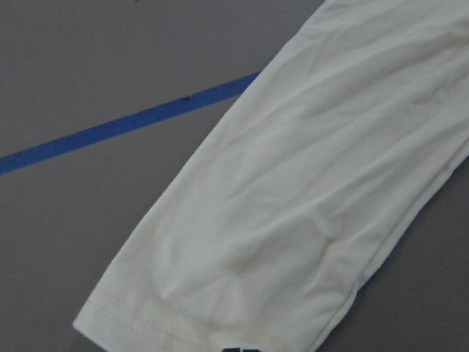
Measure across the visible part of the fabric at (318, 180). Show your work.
True span ≈ 11.0 cm
Edge pixels: (229, 110), (396, 241)
Apparent span = √((396 - 229)² + (241 - 110)²) = 212 px
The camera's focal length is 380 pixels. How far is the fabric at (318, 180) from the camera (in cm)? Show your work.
Depth = focal length · true span / apparent span = 380 · 11.0 / 212 = 19.7 cm
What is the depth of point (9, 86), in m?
0.228
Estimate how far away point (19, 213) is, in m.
0.203
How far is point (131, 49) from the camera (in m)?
0.233
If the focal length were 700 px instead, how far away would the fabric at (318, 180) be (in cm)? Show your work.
Depth = focal length · true span / apparent span = 700 · 11.0 / 212 = 36.3 cm
